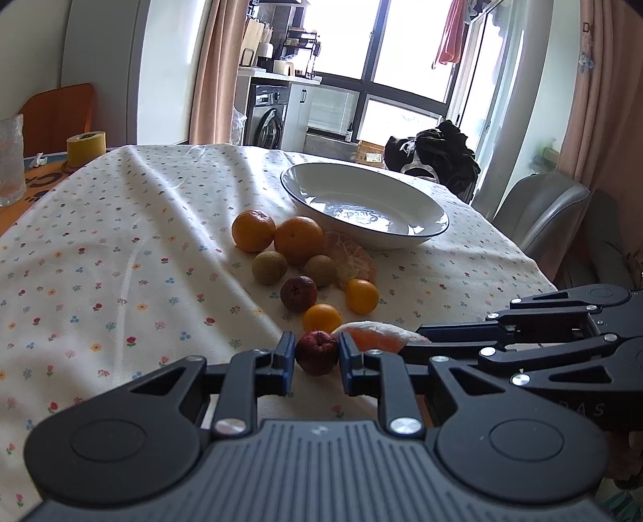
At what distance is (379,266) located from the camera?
0.289 m

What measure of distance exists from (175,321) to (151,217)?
15.2 cm

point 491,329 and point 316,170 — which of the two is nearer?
point 491,329

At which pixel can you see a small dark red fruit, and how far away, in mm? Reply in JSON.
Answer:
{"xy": [316, 351], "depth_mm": 132}

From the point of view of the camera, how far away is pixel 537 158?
3.512 feet

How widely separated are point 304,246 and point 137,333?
0.481 feet

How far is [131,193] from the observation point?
0.319 m

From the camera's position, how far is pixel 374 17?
6.814 feet

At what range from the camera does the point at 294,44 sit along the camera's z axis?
227.6 cm

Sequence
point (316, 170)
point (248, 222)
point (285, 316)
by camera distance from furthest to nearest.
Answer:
point (316, 170) > point (248, 222) > point (285, 316)

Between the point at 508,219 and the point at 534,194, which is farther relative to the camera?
the point at 508,219

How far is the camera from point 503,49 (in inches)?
42.63

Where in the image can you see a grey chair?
(543, 209)

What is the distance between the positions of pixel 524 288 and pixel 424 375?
0.324 meters

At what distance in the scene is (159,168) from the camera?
15.90 inches

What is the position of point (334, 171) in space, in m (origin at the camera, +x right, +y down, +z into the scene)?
(0.023, -0.138, 0.416)

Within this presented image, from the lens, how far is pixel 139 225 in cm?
26.2

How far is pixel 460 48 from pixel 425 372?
2.334 metres

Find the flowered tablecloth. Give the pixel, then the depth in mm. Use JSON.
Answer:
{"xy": [121, 249], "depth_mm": 229}

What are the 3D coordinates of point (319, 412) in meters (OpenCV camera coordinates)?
(0.001, 0.080, 0.153)
